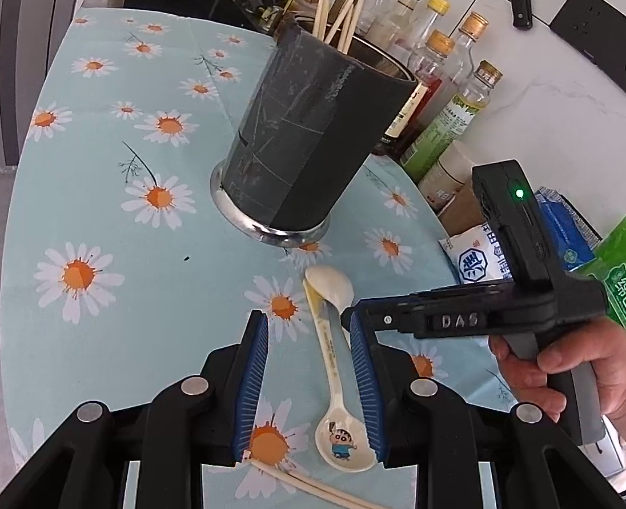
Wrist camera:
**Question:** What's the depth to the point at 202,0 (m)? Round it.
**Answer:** 0.82

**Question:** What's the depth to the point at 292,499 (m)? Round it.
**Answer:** 0.17

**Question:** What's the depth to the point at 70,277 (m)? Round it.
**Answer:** 0.19

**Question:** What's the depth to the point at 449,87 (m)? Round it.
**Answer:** 0.43

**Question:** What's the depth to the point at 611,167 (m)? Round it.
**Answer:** 0.30

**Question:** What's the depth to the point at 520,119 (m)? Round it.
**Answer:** 0.40

